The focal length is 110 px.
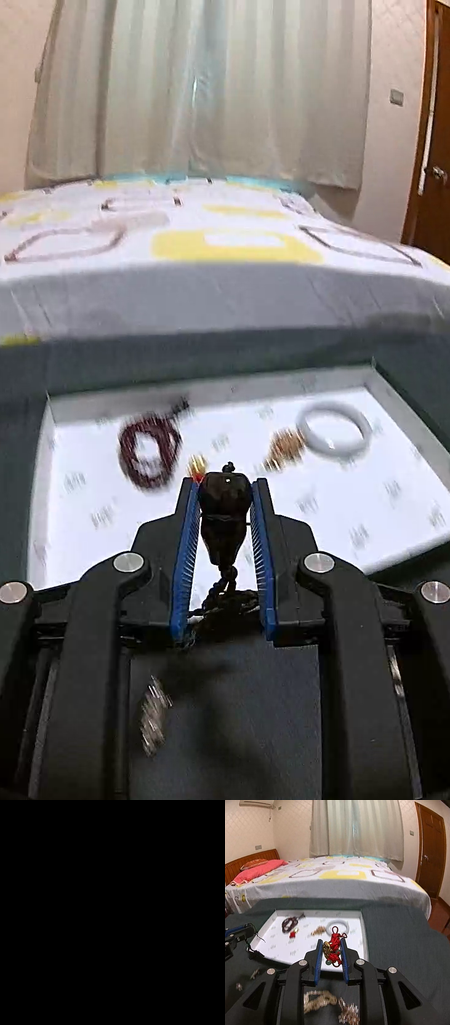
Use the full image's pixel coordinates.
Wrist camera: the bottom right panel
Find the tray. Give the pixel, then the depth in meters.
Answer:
(362, 924), 0.299 meters

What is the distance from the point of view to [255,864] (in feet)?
3.340

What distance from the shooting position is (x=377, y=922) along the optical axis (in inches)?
13.58

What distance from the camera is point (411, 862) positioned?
1.442 m

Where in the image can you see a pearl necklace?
(320,1000)

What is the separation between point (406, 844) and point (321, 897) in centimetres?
187.5

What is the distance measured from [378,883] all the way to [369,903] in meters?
0.108

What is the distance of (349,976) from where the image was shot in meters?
0.061

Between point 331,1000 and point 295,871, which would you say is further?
point 295,871

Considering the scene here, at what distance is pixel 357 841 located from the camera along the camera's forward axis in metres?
1.431

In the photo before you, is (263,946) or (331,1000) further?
(263,946)

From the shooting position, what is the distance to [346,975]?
0.063 meters

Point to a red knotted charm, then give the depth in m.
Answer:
(334, 947), 0.112 m

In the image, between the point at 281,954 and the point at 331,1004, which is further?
the point at 281,954

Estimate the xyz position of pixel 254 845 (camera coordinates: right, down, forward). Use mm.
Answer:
(-1480, -1252, 1196)

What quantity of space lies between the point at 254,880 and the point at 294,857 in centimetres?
129.3

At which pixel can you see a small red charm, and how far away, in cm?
(293,934), 28.8 cm

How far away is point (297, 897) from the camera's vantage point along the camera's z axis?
21.14 inches

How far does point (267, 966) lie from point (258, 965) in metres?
0.034

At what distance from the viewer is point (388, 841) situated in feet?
4.245

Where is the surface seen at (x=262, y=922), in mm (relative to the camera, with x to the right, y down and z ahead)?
(-310, 37, 357)
